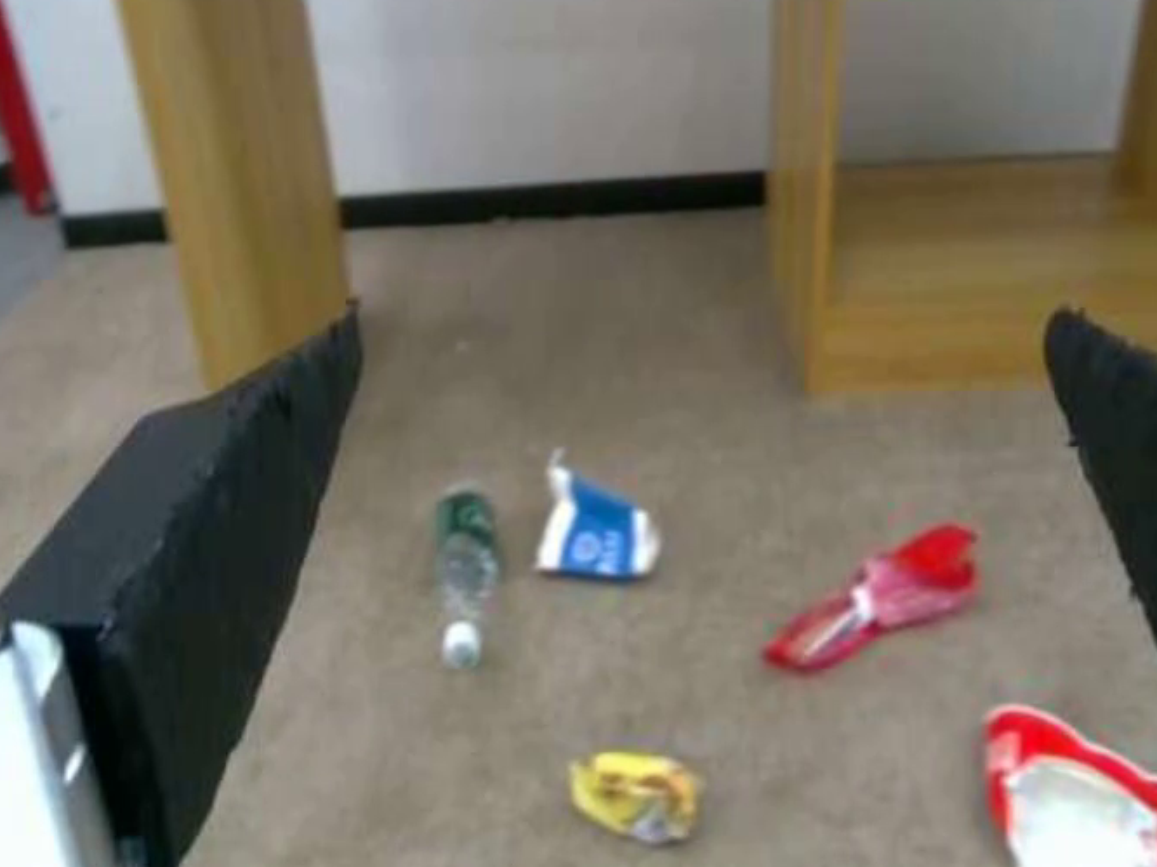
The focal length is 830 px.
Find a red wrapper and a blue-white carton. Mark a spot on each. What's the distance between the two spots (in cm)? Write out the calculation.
Red wrapper: at (878, 593), depth ≈ 76.9 cm
Blue-white carton: at (595, 536), depth ≈ 83.6 cm
Gap in the image plane ≈ 26.7 cm
Depth gap = 83.6 − 76.9 = 6.7 cm
Total distance = √(gap in the image plane² + depth gap²) = √(26.7² + 6.7²) = 27.5 cm
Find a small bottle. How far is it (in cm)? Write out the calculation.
Position in the image: (464, 569)
Edges: (438, 578), (501, 576)
Size in pixels = √((501 − 438)² + (578 − 576)²) = 63 px
Real size ≈ 6.1 cm
Depth = focal length × real size / size in pixels = 830 × 6.1 / 63 = 80.4 cm
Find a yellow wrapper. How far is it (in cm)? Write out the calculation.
Position in the image: (638, 793)
Edges: (570, 798), (699, 798)
Size in pixels = 699 − 570 = 129 px
Real size ≈ 10.1 cm
Depth = focal length × real size / size in pixels = 830 × 10.1 / 129 = 65.0 cm
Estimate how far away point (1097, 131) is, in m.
1.429
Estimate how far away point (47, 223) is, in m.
1.575
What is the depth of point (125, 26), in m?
0.728
